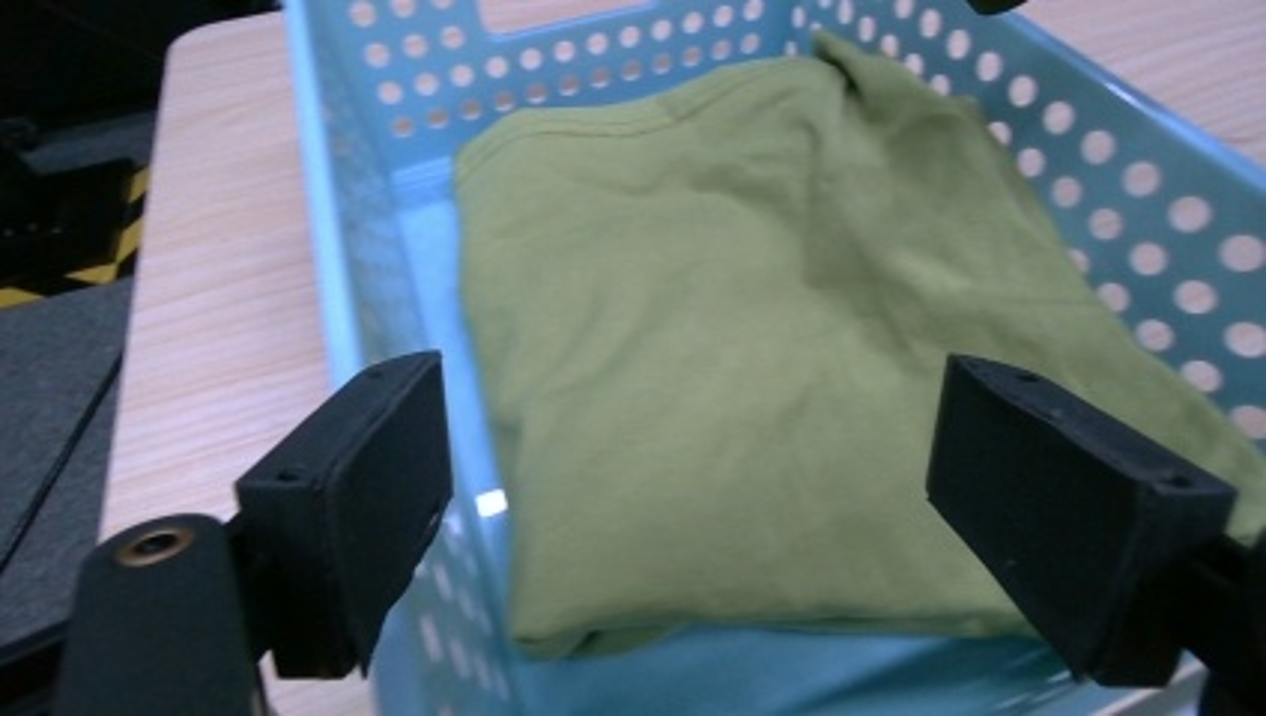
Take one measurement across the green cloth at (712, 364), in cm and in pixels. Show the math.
Actual span ≈ 17.7 cm
Edges: (487, 397), (1104, 307)
Apparent span = √((1104 - 487)² + (397 - 307)²) = 624 px
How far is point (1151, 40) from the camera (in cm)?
34.3
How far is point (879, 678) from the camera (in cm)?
16.2
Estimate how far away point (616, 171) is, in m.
0.255
